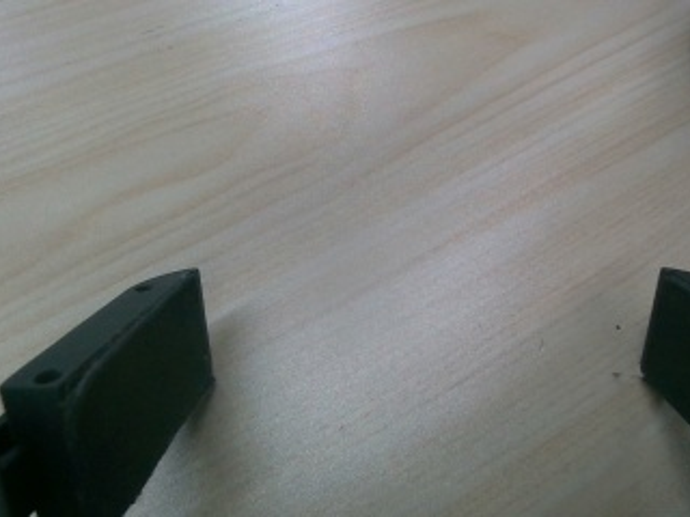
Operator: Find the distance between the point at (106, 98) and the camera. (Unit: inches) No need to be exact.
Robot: 6 inches
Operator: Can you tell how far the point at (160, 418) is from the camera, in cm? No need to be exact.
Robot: 7 centimetres
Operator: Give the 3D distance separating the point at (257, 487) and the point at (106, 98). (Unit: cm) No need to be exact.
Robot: 12 centimetres
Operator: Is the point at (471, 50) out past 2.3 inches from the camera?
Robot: yes
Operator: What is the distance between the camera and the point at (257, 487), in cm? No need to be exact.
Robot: 9 centimetres
